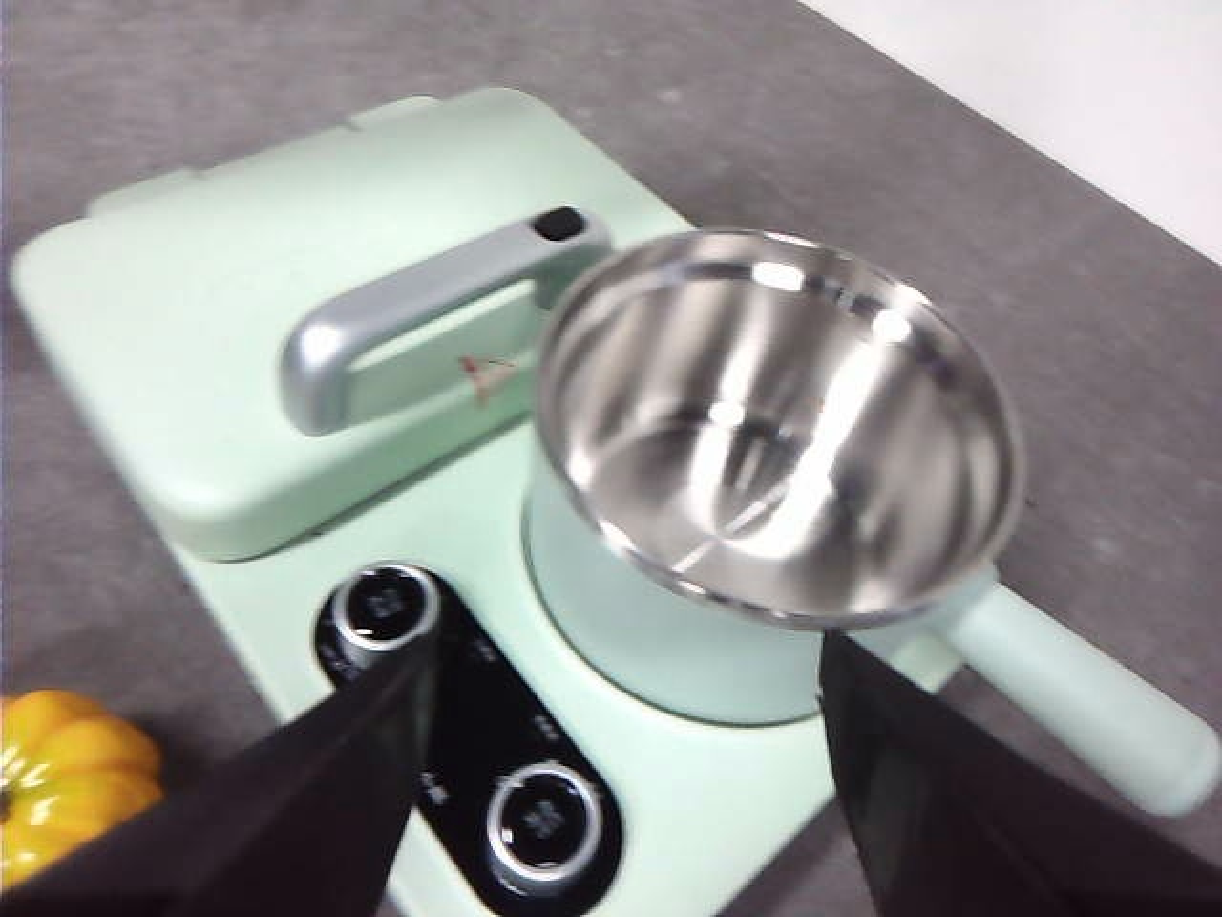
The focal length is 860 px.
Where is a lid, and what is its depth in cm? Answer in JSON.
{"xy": [163, 300], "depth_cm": 33.3}
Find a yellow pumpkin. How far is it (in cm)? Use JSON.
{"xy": [79, 774], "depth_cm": 26.8}
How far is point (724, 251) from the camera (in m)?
0.31
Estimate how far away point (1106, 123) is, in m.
0.61
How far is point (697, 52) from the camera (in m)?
0.68
